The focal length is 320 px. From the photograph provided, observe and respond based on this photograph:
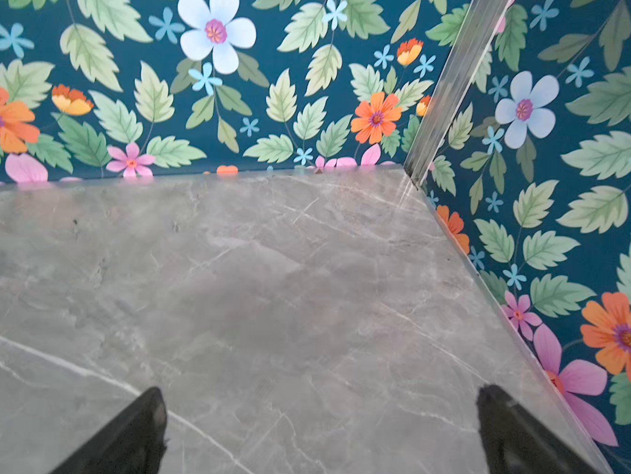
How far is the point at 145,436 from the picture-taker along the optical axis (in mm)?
86

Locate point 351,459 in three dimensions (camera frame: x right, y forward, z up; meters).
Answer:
(0.031, 0.282, -0.179)

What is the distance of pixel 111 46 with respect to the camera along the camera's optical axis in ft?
1.11

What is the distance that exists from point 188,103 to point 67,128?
15.2 cm

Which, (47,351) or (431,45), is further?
(431,45)

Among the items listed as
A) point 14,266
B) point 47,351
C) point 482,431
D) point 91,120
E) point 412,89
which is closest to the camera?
point 482,431

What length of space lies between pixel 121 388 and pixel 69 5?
1.132 ft

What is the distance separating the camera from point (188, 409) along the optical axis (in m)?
0.28

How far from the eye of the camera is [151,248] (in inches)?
14.99

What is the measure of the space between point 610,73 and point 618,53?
18 millimetres

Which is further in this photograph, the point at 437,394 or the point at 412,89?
the point at 412,89

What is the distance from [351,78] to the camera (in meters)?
0.44

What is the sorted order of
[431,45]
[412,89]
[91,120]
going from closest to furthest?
1. [91,120]
2. [431,45]
3. [412,89]

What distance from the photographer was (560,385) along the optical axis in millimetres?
398

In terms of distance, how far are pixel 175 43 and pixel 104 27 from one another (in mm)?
68

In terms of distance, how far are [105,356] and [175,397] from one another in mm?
79

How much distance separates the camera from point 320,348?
1.110ft

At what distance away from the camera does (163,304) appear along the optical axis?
0.34 m

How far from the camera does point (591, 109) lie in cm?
33.5

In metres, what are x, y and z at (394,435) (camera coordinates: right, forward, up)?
(0.073, 0.300, -0.170)

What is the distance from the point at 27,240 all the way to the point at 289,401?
0.34 meters

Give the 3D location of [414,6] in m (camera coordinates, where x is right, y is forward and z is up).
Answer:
(0.125, 0.390, 0.272)

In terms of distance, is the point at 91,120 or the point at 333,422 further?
the point at 91,120
